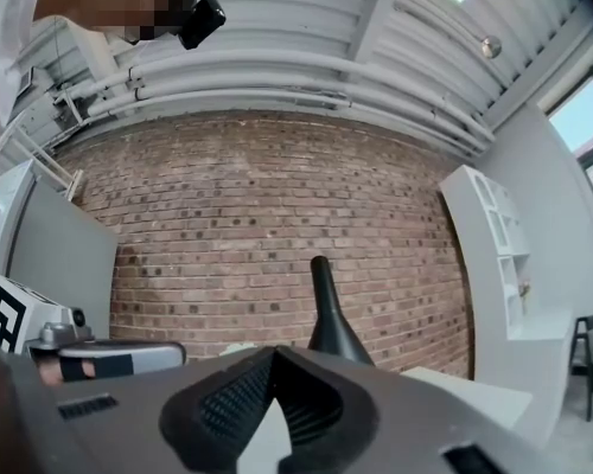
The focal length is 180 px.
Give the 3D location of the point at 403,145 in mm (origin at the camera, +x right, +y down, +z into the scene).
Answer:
(959, -824, 1426)

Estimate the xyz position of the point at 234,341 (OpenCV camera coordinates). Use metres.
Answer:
(-0.259, 0.445, 0.655)

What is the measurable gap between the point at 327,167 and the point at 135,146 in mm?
1332

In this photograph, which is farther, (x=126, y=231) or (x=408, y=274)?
(x=408, y=274)

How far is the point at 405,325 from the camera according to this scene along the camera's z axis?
33.14 inches

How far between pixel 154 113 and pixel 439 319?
8.248 feet

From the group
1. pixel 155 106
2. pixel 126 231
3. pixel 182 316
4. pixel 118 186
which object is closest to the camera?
pixel 182 316

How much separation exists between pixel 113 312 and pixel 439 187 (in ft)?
7.729

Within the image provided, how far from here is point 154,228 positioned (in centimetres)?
75.2

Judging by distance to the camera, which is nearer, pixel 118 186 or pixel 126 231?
pixel 126 231

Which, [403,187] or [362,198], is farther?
[403,187]

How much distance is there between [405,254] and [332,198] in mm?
540

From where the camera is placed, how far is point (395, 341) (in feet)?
2.622

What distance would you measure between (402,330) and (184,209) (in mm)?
1319

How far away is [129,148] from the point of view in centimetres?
90.1

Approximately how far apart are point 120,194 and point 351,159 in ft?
4.876

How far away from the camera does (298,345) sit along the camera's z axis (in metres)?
0.705

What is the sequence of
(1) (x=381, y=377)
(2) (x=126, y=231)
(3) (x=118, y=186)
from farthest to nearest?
(3) (x=118, y=186), (2) (x=126, y=231), (1) (x=381, y=377)

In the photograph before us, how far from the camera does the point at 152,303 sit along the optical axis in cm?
62.7

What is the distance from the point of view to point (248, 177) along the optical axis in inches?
37.76

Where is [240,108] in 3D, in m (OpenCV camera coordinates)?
(-0.404, -0.994, 1.190)

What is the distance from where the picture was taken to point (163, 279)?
2.227ft

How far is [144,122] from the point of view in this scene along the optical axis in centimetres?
101.5
